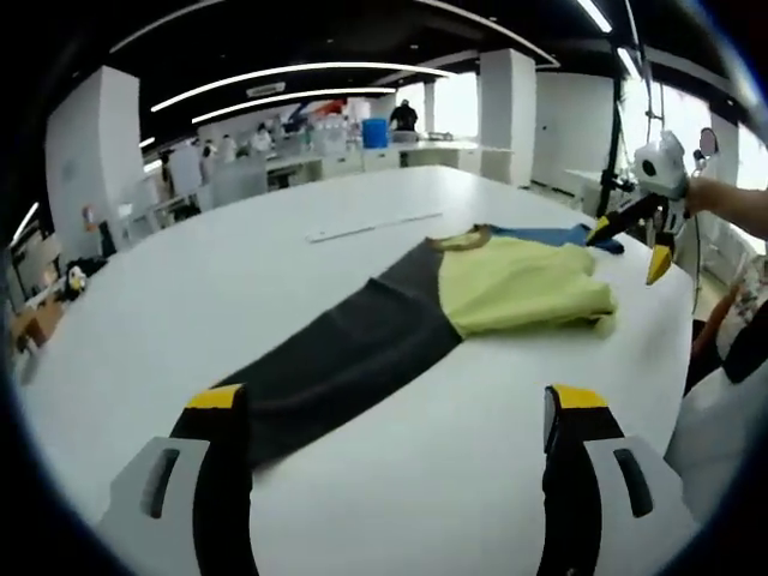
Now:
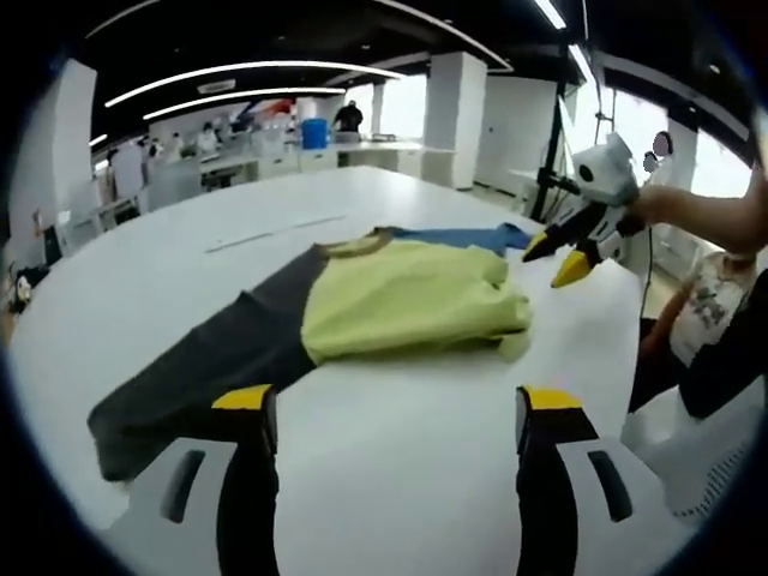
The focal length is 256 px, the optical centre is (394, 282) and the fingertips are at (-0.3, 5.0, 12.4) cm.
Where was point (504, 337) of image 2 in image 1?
[602, 317]
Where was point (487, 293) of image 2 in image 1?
[588, 282]
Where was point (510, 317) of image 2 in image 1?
[605, 301]
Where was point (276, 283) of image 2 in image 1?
[401, 272]
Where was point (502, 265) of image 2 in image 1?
[591, 260]
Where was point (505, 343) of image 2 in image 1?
[601, 322]
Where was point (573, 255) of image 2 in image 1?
[657, 249]
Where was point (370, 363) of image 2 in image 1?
[504, 337]
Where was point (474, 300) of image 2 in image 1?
[580, 287]
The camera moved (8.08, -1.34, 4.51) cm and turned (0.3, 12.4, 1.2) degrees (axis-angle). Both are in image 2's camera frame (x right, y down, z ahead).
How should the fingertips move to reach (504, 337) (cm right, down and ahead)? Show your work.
Match in image 1: (602, 317)
Lens distortion: too large to triangulate
Estimated depth ≈ 21.5 cm
Right of the camera ≈ 10.1 cm
Down from the camera ≈ 5.1 cm
From the fingertips = (right, down, depth) - fingertips = (10.1, 5.1, 21.5) - (-0.3, 5.0, 12.4) = (10.4, 0.1, 9.1) cm
Between the fingers? no
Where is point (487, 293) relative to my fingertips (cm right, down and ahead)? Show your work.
Match in image 1: (588, 282)
Lens distortion: too large to triangulate
Estimated depth ≈ 23.0 cm
Right of the camera ≈ 8.8 cm
Down from the camera ≈ 1.1 cm
From the fingertips = (right, down, depth) - fingertips = (8.8, 1.1, 23.0) - (-0.3, 5.0, 12.4) = (9.1, -3.9, 10.6) cm
Between the fingers? no
